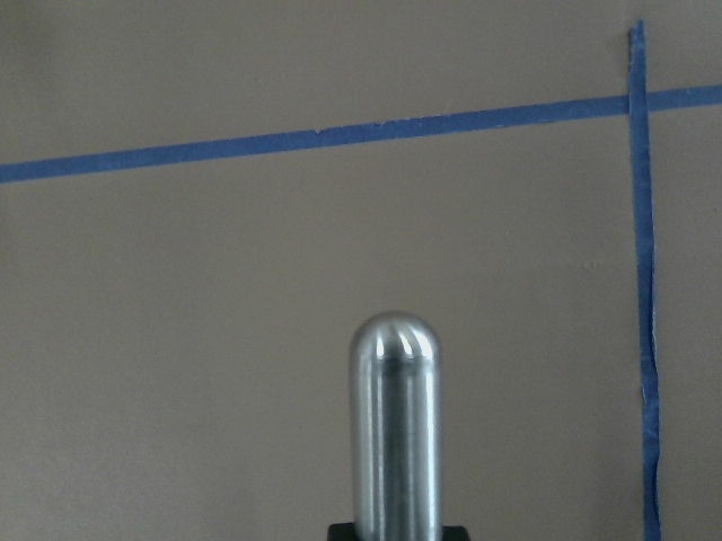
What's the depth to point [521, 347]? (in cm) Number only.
28.8
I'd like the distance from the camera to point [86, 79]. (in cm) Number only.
27.8
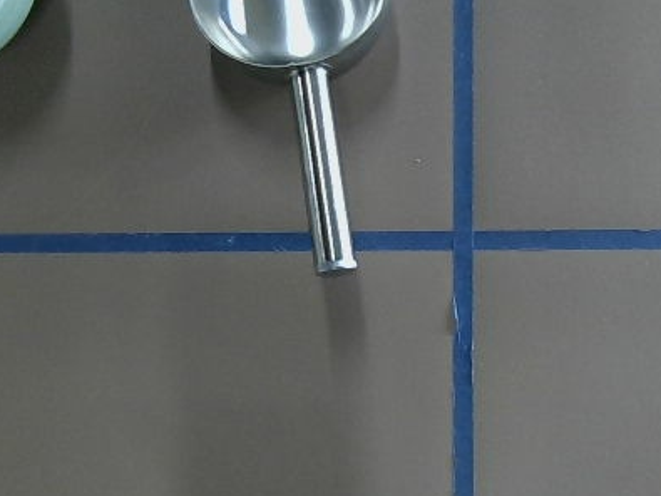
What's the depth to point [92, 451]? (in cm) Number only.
40.4
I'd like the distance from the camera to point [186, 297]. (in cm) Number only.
40.3
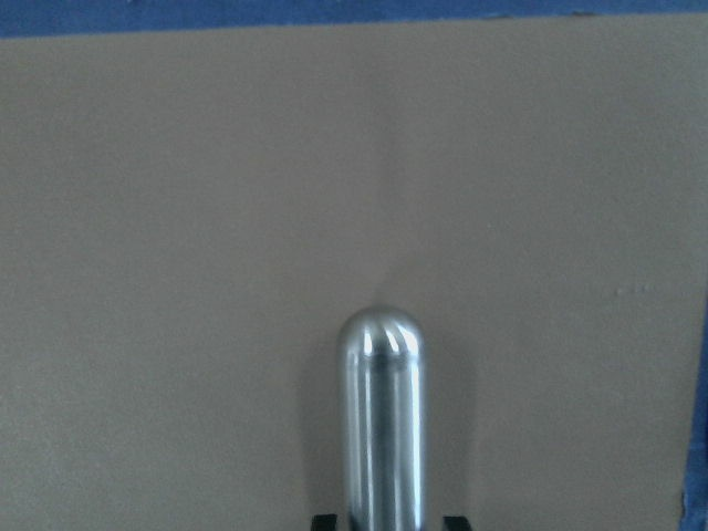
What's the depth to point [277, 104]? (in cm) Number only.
14.3
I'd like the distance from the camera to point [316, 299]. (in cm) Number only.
15.5
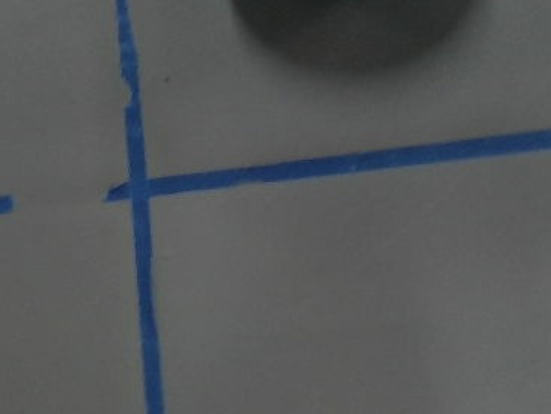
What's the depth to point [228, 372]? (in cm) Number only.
35.8
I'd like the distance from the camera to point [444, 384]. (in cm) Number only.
34.2
